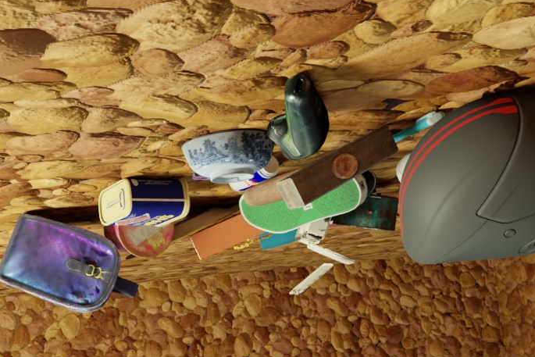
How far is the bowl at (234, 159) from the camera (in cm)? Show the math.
Edge pixels: (185, 158), (273, 145)
Real size parallel to the image plane ≈ 10.8 cm
Apparent size = √((273 - 185)² + (158 - 145)²) = 89 px
Focal length ≈ 720 px
Distance from the camera = focal length × real size / apparent size = 720 × 10.8 / 89 = 87.4 cm
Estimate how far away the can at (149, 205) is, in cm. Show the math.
Edge pixels: (98, 202), (190, 201)
Real size parallel to the image plane ≈ 13.3 cm
Apparent size = √((190 - 98)² + (202 - 201)²) = 92 px
Distance from the camera = focal length × real size / apparent size = 720 × 13.3 / 92 = 104.1 cm
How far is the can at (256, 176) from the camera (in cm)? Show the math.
Edge pixels: (233, 190), (278, 162)
Real size parallel to the image plane ≈ 7.3 cm
Apparent size = √((278 - 233)² + (190 - 162)²) = 53 px
Distance from the camera = focal length × real size / apparent size = 720 × 7.3 / 53 = 99.2 cm
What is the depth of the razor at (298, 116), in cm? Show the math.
Edge pixels: (298, 73), (298, 160)
Real size parallel to the image plane ≈ 8.6 cm
Apparent size = 160 - 73 = 87 px
Distance from the camera = focal length × real size / apparent size = 720 × 8.6 / 87 = 71.2 cm
